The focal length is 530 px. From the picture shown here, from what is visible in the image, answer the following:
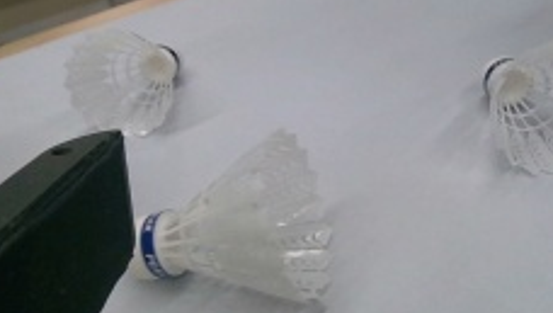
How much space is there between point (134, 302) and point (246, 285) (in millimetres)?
51

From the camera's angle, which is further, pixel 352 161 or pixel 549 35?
pixel 549 35

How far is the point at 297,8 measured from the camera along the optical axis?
0.45 m

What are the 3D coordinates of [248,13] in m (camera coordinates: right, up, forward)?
(-0.024, 0.125, 0.457)

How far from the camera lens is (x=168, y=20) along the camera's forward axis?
1.537ft

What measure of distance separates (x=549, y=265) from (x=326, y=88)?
0.575ft

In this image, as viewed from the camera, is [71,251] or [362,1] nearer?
[71,251]

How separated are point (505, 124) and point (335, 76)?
0.12m

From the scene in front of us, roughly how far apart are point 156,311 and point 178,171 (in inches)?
3.50

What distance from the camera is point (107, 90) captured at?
1.087 feet

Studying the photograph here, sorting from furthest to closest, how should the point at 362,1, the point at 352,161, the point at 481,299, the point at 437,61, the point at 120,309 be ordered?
the point at 362,1 > the point at 437,61 > the point at 352,161 > the point at 120,309 > the point at 481,299

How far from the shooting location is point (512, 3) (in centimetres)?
39.5

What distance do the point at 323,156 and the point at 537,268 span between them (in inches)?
4.57

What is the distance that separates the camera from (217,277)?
21.9cm

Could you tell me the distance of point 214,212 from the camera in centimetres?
19.3

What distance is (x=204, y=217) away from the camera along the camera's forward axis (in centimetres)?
19.5

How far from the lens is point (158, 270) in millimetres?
213

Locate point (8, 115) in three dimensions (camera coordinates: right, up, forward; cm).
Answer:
(-17.4, 2.8, 36.0)

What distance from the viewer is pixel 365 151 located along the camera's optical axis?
27.2cm

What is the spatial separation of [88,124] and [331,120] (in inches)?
5.76

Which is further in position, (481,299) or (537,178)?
(537,178)

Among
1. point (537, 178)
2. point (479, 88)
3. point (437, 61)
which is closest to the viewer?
point (537, 178)

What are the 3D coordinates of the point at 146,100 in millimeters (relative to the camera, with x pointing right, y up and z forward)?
(-81, 36, 338)
